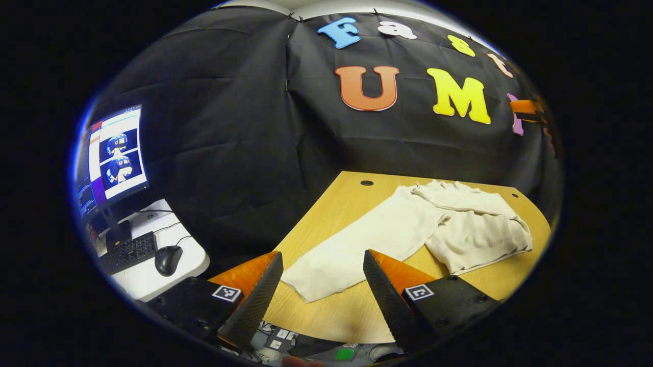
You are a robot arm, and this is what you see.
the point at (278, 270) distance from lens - 4.7 in
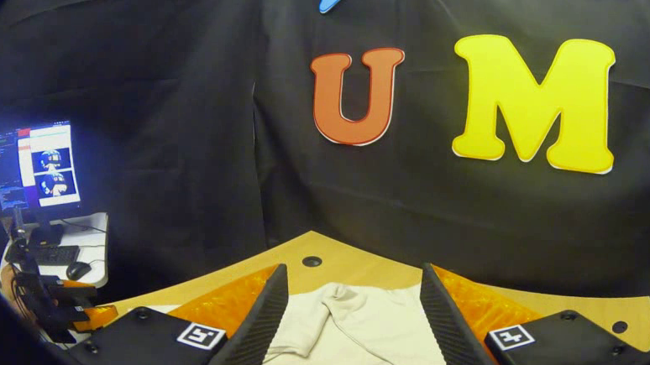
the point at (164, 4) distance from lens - 26.5 in
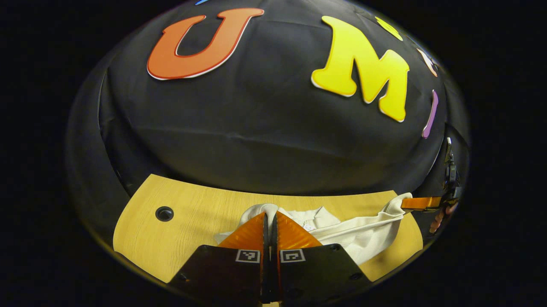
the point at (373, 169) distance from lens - 15.2 in
